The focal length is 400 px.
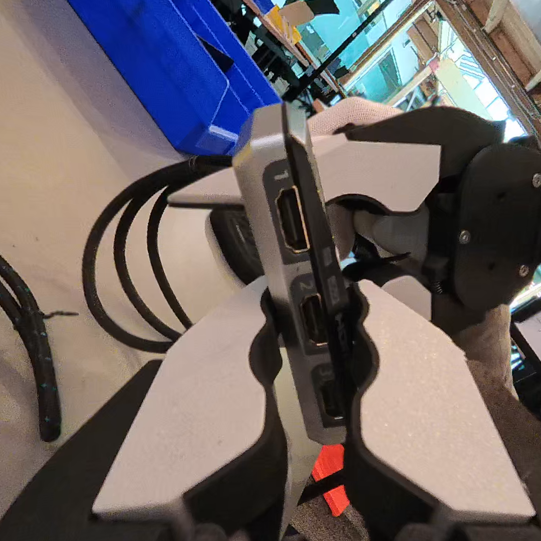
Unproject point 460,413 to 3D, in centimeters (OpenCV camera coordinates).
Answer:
(3.8, 2.8, 7.2)

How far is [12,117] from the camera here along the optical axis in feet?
1.100

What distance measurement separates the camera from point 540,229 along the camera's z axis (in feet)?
0.575

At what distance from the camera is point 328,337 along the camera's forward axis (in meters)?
0.104

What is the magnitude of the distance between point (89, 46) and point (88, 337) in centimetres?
40.3

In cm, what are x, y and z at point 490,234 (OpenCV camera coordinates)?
(9.7, -1.5, 16.8)

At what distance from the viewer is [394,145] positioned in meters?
0.152

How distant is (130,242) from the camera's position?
1.109 ft

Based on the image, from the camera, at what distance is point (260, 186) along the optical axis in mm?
93

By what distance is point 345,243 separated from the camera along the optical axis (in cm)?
18.9

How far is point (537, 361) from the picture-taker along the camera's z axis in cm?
58.0

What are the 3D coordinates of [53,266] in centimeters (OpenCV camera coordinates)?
(-13.1, 0.1, 26.9)

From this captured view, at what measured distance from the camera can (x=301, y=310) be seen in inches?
4.00

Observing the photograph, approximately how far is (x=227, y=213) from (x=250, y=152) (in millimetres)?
372
